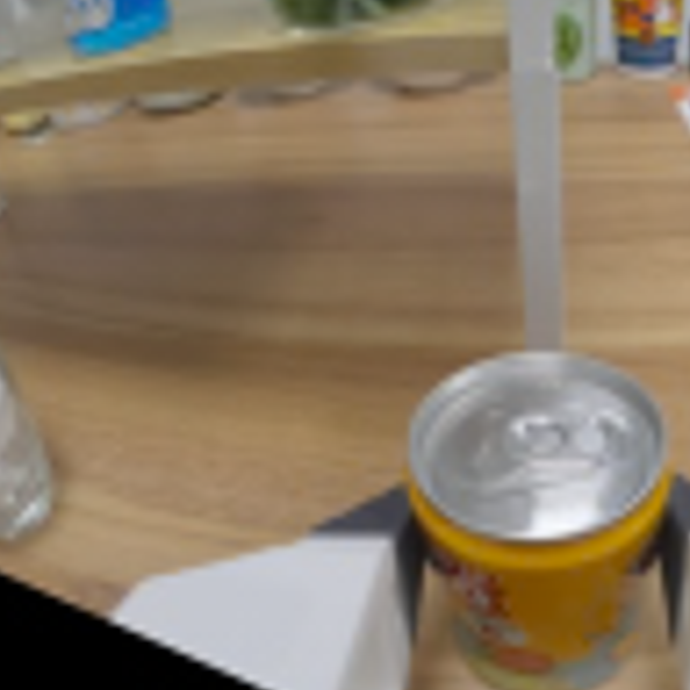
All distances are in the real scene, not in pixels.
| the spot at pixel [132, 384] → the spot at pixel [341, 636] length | 24.4 centimeters |
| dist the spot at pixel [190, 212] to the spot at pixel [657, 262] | 31.6 centimeters |
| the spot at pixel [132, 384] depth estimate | 30.6 centimeters |
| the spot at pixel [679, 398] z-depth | 23.3 centimeters |
